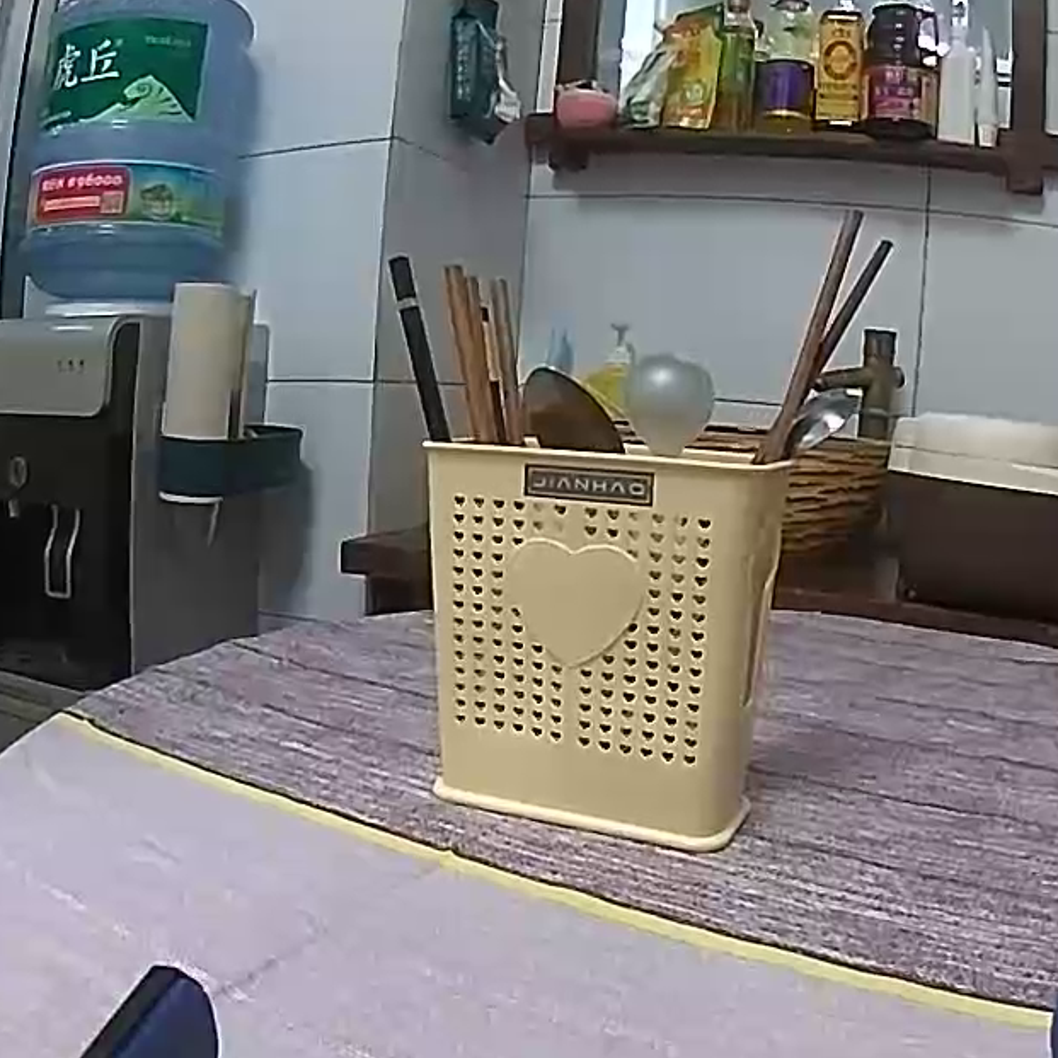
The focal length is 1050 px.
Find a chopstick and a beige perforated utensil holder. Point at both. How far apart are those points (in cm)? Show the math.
Chopstick: at (805, 370), depth ≈ 41.0 cm
Beige perforated utensil holder: at (597, 585), depth ≈ 40.2 cm
Gap in the image plane ≈ 12.2 cm
Depth gap = 41.0 − 40.2 = 0.8 cm
Straight-line distance = √(gap in the image plane² + depth gap²) = √(12.2² + 0.8²) = 12.2 cm
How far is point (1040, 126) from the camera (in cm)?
119.9
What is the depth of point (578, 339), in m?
1.490
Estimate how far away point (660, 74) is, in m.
1.283
